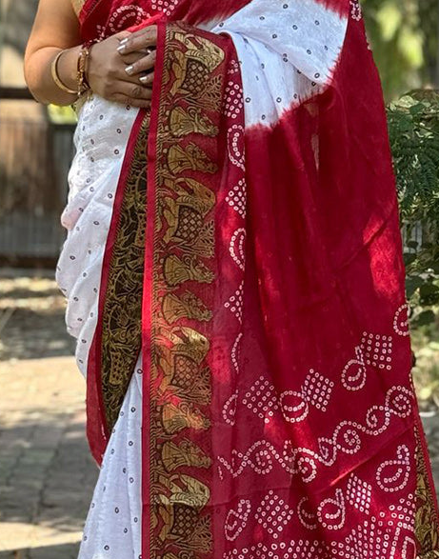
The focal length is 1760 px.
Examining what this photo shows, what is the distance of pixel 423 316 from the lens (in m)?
4.81

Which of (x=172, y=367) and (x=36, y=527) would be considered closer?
(x=172, y=367)

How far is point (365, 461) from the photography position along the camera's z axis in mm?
3355

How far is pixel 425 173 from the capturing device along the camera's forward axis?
4.12 meters

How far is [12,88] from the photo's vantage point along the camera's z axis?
13031mm

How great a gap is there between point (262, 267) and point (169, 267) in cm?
17

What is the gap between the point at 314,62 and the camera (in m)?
3.33

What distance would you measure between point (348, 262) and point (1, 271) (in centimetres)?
996

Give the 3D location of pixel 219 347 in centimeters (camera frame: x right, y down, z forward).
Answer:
(0, 13, 328)

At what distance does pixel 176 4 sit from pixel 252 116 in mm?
275

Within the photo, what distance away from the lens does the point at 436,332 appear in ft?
30.3

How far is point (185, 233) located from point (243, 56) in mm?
350

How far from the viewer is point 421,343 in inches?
337

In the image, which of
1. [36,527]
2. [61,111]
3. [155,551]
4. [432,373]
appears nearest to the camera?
[155,551]

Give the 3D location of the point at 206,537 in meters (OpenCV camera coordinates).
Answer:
(-0.02, 0.48, 3.27)

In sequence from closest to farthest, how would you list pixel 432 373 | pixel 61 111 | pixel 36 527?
pixel 36 527 → pixel 432 373 → pixel 61 111

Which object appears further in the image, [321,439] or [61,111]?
[61,111]

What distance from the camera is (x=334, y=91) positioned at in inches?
132

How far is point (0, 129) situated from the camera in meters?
13.0

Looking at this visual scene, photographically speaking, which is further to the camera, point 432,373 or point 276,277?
point 432,373

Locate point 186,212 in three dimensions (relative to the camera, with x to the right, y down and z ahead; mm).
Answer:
(-63, -126, 3314)

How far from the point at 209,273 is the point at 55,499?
3279mm

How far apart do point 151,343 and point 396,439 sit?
0.51 m
